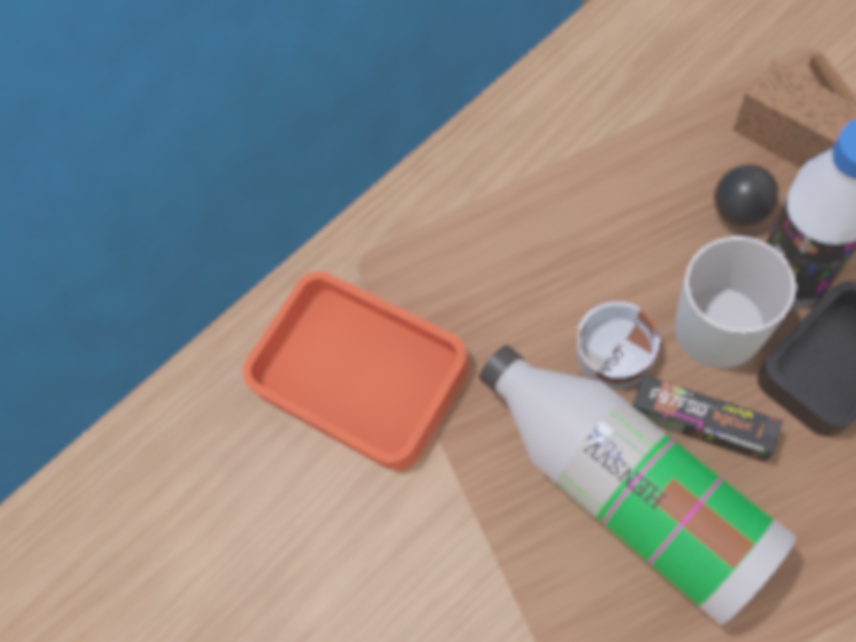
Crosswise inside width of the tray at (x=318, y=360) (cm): 9
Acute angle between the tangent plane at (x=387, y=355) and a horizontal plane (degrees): 0
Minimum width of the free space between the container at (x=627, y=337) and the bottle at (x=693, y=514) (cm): 1
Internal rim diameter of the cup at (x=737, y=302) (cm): 6
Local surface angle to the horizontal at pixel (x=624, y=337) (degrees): 1
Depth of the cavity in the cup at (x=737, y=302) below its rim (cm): 7
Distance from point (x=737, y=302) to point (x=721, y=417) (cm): 9
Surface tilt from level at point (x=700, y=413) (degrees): 1
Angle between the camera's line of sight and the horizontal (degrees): 65
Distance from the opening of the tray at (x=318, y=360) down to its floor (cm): 2
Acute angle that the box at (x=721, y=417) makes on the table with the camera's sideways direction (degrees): 23
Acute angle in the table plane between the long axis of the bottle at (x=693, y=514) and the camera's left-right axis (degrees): 44
